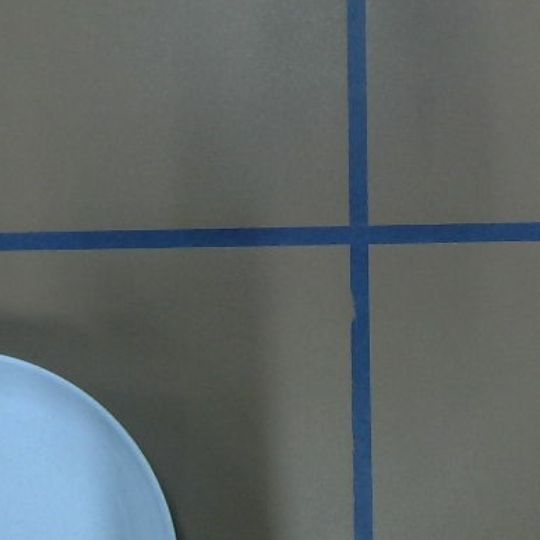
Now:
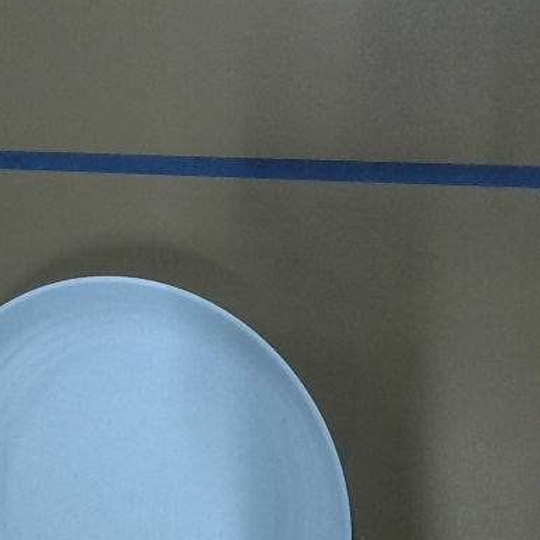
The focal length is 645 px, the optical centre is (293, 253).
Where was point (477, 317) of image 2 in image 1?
[285, 359]
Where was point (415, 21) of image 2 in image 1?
[215, 108]
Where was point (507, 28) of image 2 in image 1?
[291, 113]
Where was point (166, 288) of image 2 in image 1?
out of view
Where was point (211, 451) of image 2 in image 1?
[53, 506]
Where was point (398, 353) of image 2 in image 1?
[219, 397]
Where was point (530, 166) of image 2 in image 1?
[319, 227]
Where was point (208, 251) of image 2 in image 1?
[42, 319]
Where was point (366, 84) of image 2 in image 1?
[177, 163]
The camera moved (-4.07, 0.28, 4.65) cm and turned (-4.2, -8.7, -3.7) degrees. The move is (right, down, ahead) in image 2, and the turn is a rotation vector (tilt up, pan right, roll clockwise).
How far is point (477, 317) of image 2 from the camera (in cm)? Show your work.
Same point in image 1: (285, 359)
Lens distortion: small
Corrected for the turn = (285, 359) rotated by (4.2, 8.7, 3.7) degrees = (378, 314)
Disparity in x = 378 - 477 = -99 px
Pixels from centre = 378 - 293 = 85 px
Depth = (focal length * move right - pixels from centre * move ahead) / disparity = (645 * (-4.07) - 85 * 4.65) / (-99) = (-2625.15 - 395.25) / (-99) = -3020.4 / (-99) = 30.5 cm
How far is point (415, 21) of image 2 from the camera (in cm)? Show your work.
Same point in image 1: (215, 108)
Lens distortion: small
Corrected for the turn = (215, 108) rotated by (4.2, 8.7, 3.7) degrees = (324, 57)
Disparity in x = 324 - 415 = -91 px
Pixels from centre = 324 - 293 = 31 px
Depth = (focal length * move right - pixels from centre * move ahead) / disparity = (645 * (-4.07) - 31 * 4.65) / (-91) = (-2625.15 - 144.15) / (-91) = -2769.3 / (-91) = 30.4 cm
